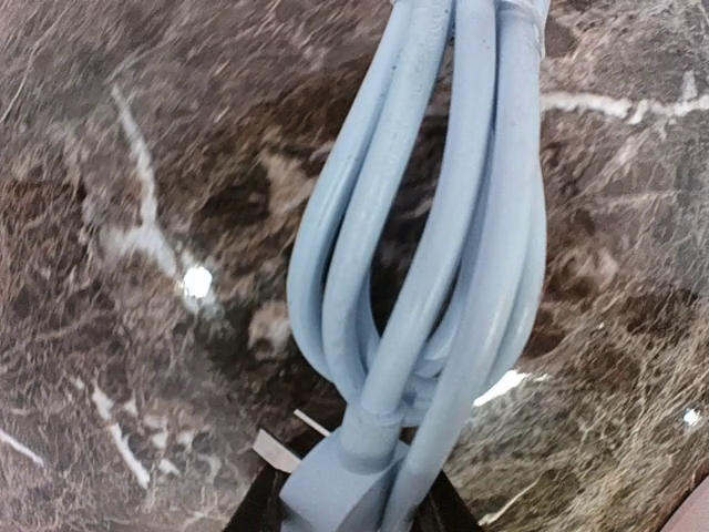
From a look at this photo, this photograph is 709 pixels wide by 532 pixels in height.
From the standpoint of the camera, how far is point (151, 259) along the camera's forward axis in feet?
0.307

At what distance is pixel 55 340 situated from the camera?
0.098 meters

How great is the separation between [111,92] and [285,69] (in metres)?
0.052

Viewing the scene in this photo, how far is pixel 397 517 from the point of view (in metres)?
0.071

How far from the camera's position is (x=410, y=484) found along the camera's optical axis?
0.066 m

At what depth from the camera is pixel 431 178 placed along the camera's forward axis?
0.089 metres

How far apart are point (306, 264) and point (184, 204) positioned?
1.82 inches

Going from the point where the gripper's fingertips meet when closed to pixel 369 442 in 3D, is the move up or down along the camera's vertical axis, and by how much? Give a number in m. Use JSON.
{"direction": "up", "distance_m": 0.020}

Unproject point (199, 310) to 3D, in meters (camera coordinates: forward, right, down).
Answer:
(0.095, -0.038, 0.011)

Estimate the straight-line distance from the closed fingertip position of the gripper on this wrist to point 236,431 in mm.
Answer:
35

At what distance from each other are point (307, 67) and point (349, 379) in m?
0.074

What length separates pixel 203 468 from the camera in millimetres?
103

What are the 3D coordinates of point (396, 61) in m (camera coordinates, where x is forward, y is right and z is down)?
(0.061, 0.009, -0.037)

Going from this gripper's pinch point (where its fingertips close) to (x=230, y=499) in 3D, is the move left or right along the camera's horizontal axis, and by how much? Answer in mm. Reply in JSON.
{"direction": "left", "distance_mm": 40}

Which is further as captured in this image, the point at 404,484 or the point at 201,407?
the point at 201,407

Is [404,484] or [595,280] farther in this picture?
[595,280]

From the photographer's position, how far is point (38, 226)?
9.3cm

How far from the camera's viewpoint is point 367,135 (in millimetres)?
62

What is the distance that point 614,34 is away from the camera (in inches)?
3.19

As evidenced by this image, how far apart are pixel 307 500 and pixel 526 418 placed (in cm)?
6.8

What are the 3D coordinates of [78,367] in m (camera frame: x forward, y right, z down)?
(0.099, -0.086, 0.032)

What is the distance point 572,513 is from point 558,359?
7.1cm

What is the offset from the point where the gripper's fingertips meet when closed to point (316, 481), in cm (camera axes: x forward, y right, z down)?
(-2.2, -0.8, -0.9)

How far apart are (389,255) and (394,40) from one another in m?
0.049
